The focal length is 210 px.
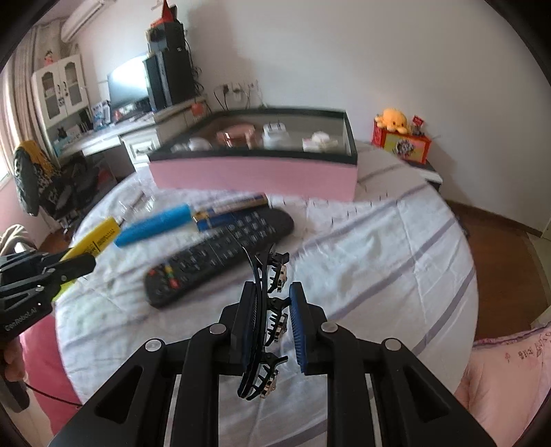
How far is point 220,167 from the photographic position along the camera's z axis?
23.7cm

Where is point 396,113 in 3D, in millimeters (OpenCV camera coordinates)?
(657, -642, 834)

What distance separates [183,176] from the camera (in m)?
0.259

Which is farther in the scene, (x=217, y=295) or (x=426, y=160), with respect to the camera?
(x=426, y=160)

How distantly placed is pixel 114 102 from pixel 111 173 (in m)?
0.991

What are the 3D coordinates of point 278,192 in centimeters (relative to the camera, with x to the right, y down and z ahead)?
(0.8, -5.0, 24.3)

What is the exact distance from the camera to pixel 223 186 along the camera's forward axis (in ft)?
0.841

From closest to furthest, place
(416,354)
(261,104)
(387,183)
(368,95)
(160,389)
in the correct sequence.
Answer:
1. (160,389)
2. (416,354)
3. (387,183)
4. (368,95)
5. (261,104)

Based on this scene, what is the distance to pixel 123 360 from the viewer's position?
11.1 cm

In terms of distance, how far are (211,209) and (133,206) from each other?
0.420ft

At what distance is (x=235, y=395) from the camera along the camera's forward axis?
100 mm

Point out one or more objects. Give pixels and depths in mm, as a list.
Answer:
- pink box (255, 175): 235 mm
- black remote control (220, 258): 167 mm
- white plug (276, 132): 255 mm
- blue highlighter (155, 224): 207 mm

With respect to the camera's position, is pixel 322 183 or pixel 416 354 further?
pixel 322 183

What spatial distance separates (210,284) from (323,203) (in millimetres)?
145

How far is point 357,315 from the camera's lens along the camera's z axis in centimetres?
13.3

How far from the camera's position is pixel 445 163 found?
3.420 ft

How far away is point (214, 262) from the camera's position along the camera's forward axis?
0.543 feet

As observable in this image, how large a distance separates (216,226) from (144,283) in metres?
0.092
